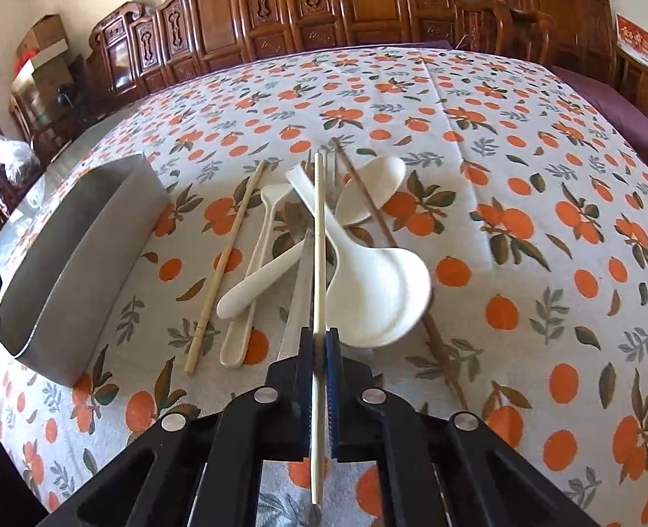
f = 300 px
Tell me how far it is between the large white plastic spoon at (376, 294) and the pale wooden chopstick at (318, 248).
3.6 cm
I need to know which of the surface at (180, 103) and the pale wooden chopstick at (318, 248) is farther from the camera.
the surface at (180, 103)
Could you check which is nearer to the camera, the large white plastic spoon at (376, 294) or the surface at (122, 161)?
the large white plastic spoon at (376, 294)
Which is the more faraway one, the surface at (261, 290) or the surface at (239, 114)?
the surface at (239, 114)
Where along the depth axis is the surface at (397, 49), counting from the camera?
47.3 cm
